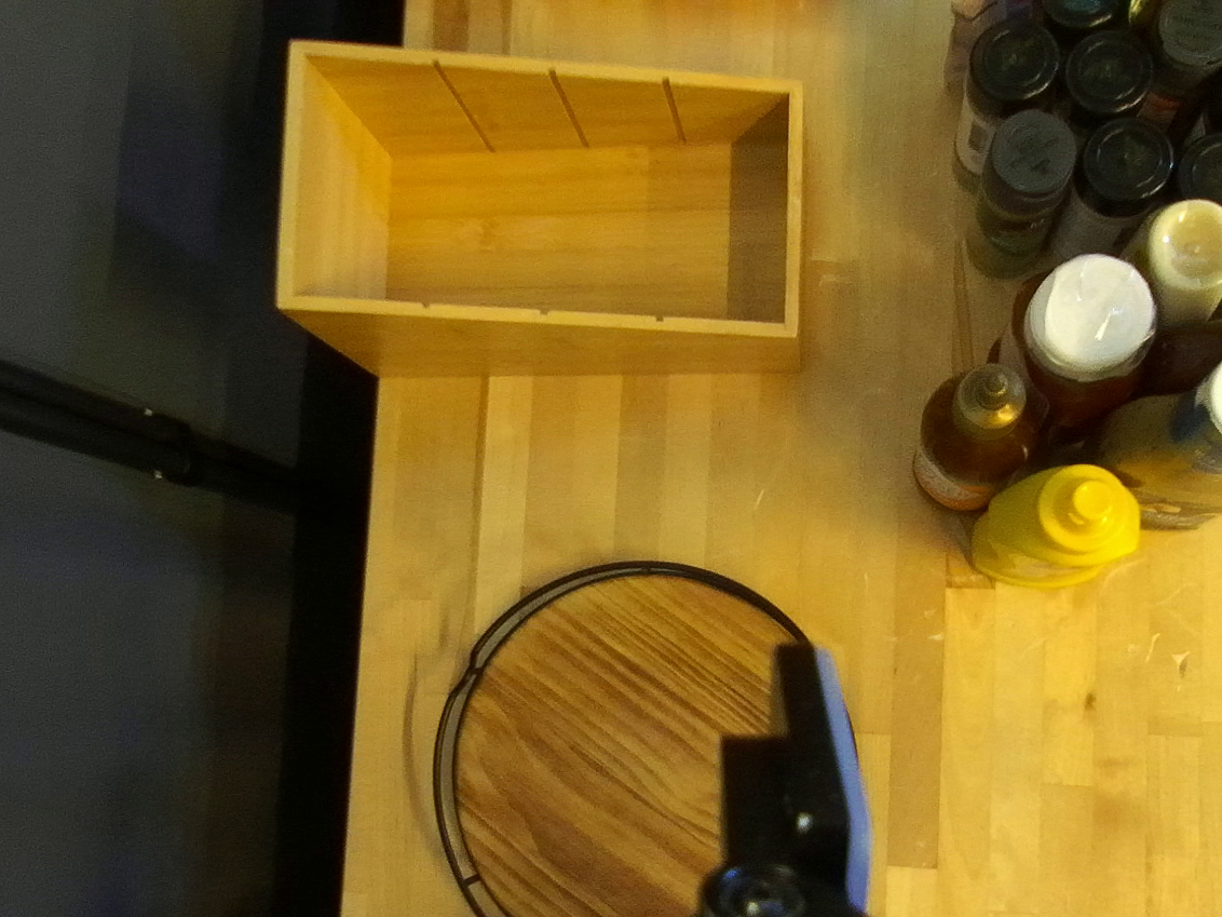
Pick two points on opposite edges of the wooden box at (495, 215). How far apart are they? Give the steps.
Real span ≈ 29.0 cm
Endpoints: (282, 205), (798, 231)
Span in the image = √((798 - 282)² + (231 - 205)²) = 517 px
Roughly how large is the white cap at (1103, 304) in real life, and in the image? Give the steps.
Real span ≈ 5.8 cm
Endpoints: (1046, 362), (1137, 271)
Span in the image = √((1137 - 1046)² + (362 - 271)²) = 129 px
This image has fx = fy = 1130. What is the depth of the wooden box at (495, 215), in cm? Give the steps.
Distance = focal length · real span / span in the image = 1130 · 29.0 / 517 = 63.4 cm
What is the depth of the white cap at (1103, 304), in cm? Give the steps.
Distance = focal length · real span / span in the image = 1130 · 5.8 / 129 = 50.8 cm
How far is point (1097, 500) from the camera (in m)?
0.513
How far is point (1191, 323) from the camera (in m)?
0.537
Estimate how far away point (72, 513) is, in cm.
68.0
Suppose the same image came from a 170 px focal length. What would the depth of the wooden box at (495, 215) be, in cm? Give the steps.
Distance = focal length · real span / span in the image = 170 · 29.0 / 517 = 9.5 cm
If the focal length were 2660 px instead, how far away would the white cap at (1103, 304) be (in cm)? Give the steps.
Distance = focal length · real span / span in the image = 2660 · 5.8 / 129 = 119.6 cm
